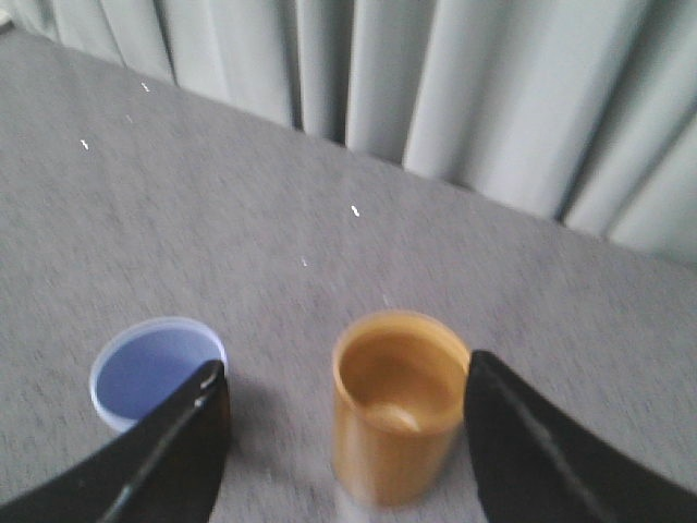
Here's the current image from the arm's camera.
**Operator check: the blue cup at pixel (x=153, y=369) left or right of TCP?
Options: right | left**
left

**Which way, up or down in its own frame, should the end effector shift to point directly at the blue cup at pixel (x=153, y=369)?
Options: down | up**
down

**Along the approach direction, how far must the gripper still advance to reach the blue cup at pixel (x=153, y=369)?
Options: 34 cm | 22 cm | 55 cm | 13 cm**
22 cm

